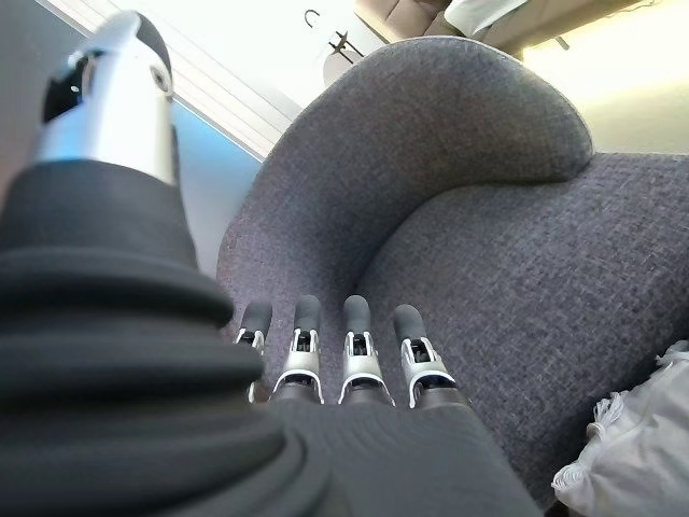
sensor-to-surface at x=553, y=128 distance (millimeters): 450
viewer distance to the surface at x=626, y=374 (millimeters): 320
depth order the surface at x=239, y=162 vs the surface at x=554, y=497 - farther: surface at x=239, y=162
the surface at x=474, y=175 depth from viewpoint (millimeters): 638
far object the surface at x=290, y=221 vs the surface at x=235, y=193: surface at x=235, y=193
